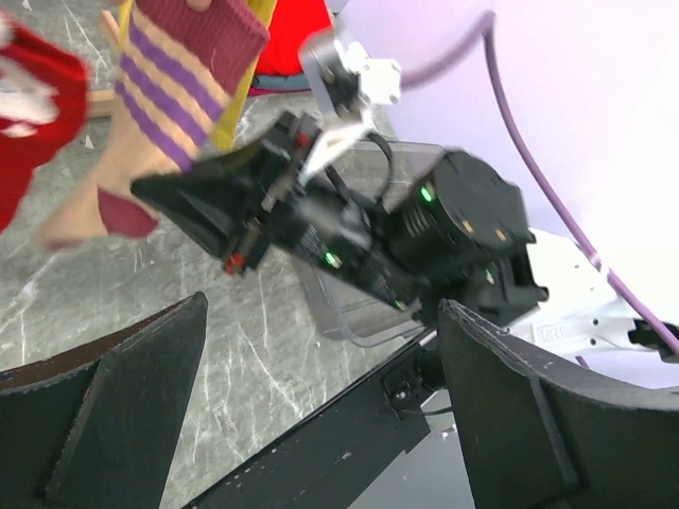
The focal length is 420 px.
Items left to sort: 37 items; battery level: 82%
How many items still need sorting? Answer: There are 37 items left to sort.
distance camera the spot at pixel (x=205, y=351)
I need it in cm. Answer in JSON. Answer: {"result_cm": 49}
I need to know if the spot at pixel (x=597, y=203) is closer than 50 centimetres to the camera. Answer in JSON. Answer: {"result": false}
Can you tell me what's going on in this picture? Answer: A black robot gripper with small green lights is close to a striped item that looks like a sock, above a grey marble-patterned surface with a clear bin and other colourful fabric items nearby.
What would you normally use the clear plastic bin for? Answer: It is normally used for holding or storing things.
